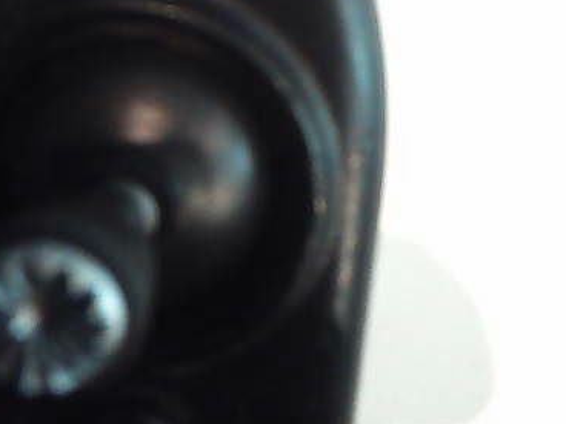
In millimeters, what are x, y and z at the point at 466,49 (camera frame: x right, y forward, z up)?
(22, 84, 20)

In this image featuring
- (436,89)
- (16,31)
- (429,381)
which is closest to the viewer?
(16,31)

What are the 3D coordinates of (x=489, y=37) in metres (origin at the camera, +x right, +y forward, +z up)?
(0.025, 0.084, 0.021)

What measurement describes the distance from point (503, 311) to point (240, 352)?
0.050 m

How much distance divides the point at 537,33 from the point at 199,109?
1.83 inches

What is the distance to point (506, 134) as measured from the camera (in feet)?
0.293

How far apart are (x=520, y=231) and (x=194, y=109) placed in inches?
2.18

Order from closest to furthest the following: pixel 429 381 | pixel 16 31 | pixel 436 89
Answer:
pixel 16 31
pixel 436 89
pixel 429 381

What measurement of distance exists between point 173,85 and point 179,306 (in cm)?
2.0

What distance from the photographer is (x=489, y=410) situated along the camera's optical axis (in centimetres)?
11.0

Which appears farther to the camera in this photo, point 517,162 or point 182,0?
point 517,162

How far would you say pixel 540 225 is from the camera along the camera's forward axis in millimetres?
95

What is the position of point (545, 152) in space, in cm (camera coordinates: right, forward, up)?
(3.3, 9.1, 0.8)

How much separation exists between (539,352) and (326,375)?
0.052 meters

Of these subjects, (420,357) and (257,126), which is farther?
(420,357)

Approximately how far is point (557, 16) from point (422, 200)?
2.8 centimetres

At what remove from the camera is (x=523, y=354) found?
0.346 ft

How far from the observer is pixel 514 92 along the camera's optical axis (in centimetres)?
8.7

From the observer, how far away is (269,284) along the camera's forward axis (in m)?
0.064

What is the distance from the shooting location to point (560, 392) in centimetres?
10.9

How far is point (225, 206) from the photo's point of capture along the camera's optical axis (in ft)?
0.200

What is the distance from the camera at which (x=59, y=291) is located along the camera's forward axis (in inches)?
2.00

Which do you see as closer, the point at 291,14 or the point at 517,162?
the point at 291,14
